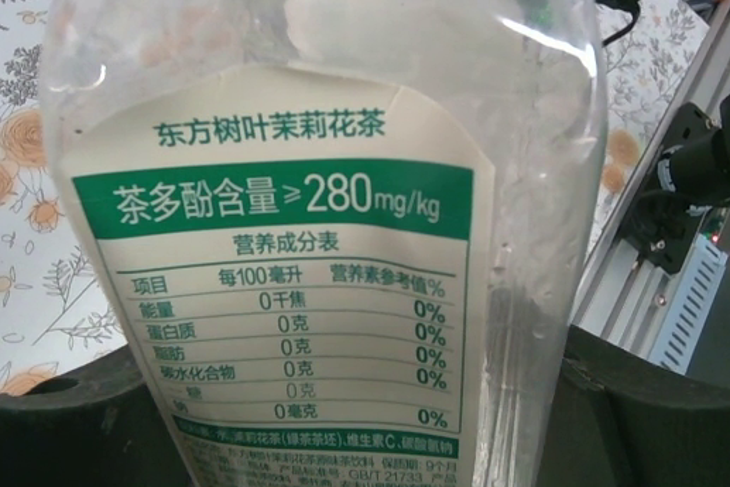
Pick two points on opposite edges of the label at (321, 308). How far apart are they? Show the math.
Actual size ~ 4.4 cm
Edge pixels: (116, 308), (486, 308)
Apparent size = 486 - 116 = 370 px
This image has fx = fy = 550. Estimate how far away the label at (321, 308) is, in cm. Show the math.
Depth = focal length * actual size / apparent size = 550 * 4.4 / 370 = 6.5 cm
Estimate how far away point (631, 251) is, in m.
0.512
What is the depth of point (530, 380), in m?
0.073
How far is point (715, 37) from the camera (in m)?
0.661
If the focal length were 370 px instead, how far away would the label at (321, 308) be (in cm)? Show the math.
Depth = focal length * actual size / apparent size = 370 * 4.4 / 370 = 4.4 cm
